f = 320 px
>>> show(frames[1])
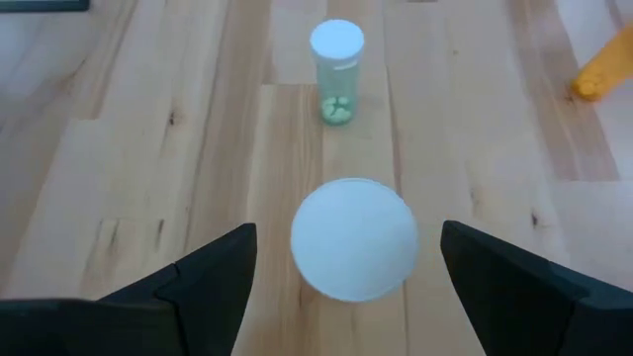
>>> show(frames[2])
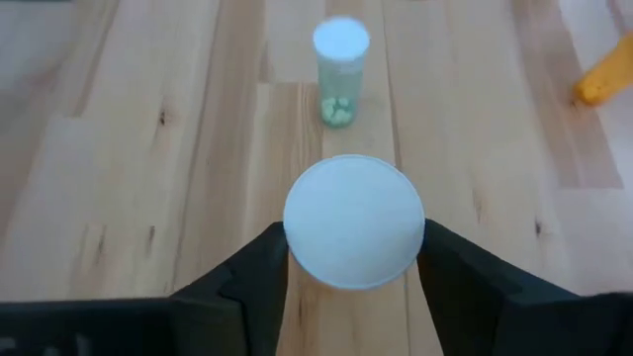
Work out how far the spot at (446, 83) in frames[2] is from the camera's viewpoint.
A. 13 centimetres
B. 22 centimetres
B
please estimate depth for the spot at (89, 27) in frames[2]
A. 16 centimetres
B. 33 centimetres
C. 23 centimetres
C
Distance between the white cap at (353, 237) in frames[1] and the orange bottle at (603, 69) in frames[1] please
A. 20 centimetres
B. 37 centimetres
A
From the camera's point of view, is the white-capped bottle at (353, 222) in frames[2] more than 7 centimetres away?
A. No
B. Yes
B
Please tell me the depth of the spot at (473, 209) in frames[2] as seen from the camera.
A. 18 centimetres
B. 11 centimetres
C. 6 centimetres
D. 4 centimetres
A
